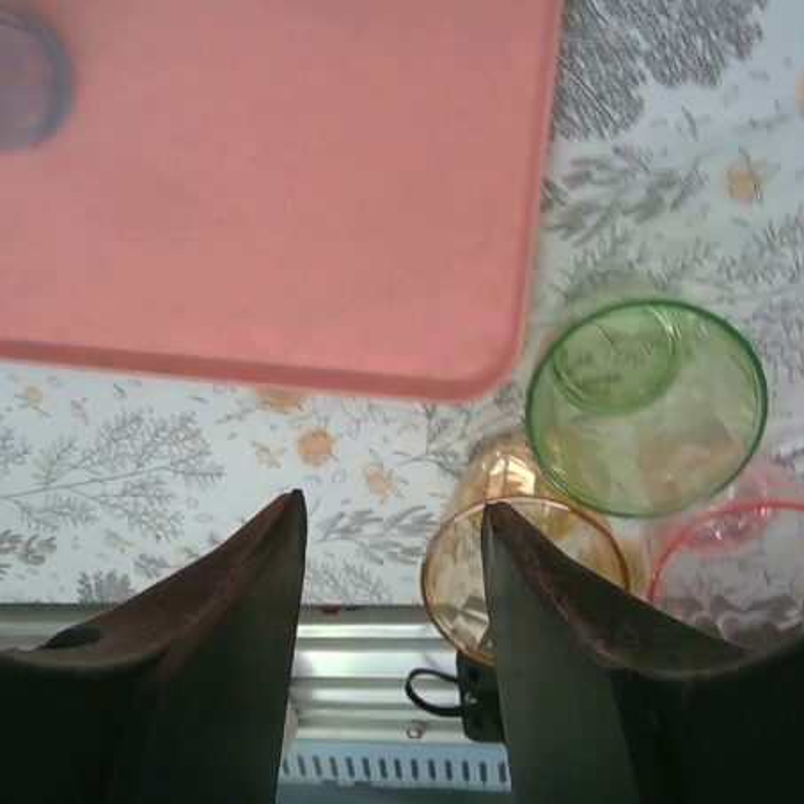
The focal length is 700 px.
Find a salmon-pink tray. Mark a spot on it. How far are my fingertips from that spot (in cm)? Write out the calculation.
Where the fingertips would meet: pixel (392, 513), depth ~ 14.9 cm
Salmon-pink tray: pixel (284, 190), depth ~ 32.4 cm
Forward = object depth - fingertip depth = 32.4 - 14.9 = 17.5 cm
Right of the fingertips ~ -5.2 cm
Down from the fingertips ~ -12.7 cm
Distance = sqrt(forward**2 + right**2 + down**2) = sqrt(17.5**2 + (-5.2)**2 + (-12.7)**2) = 22.2 cm
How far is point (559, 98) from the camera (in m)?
0.30
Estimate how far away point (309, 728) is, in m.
0.45
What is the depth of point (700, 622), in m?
0.28
